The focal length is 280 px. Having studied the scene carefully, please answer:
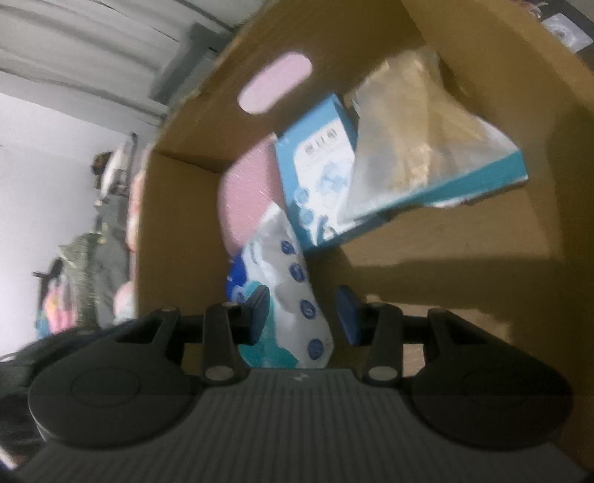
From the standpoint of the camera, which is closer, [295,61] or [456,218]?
[456,218]

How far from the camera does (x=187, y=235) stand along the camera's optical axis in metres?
0.248

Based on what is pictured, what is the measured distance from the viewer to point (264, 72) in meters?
0.200

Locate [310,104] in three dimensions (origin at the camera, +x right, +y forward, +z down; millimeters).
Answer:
(8, 235, -114)

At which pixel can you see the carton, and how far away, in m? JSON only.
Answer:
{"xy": [319, 167], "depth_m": 0.212}

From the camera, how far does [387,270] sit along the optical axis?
186 mm

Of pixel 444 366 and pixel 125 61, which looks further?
pixel 125 61

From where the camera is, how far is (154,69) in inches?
75.18

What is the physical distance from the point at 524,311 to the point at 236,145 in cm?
28.3

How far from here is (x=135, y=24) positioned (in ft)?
4.742

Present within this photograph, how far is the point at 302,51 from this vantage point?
0.186 m

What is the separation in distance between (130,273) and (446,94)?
66.5cm

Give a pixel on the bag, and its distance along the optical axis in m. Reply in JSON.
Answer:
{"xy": [420, 141], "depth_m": 0.143}

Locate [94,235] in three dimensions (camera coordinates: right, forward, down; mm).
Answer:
(-783, 833, 20)

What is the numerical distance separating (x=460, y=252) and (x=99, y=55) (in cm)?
282.2

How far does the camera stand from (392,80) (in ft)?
0.506

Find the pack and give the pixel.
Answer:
[297, 290]

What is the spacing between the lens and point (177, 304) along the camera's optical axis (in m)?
0.214

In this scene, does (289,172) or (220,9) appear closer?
(289,172)

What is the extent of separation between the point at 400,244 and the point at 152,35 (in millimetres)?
2486
